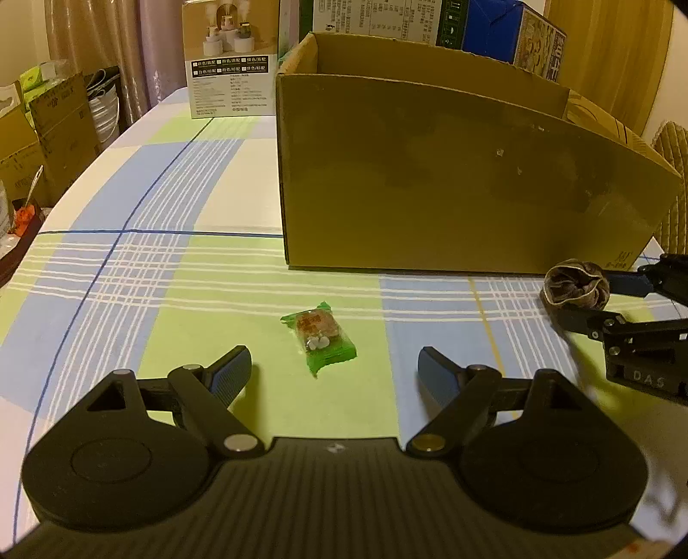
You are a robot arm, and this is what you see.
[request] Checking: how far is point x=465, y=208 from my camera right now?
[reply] 17.7 cm
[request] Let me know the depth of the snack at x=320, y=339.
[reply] 16.8 cm
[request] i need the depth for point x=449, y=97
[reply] 12.8 cm
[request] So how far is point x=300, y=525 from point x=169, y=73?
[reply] 161.3 cm
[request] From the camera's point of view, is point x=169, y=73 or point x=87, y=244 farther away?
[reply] Point x=169, y=73
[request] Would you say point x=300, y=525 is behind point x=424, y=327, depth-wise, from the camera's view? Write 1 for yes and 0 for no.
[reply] 0
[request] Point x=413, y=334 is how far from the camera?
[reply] 18.9 cm
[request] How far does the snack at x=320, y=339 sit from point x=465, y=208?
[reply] 11.3 cm
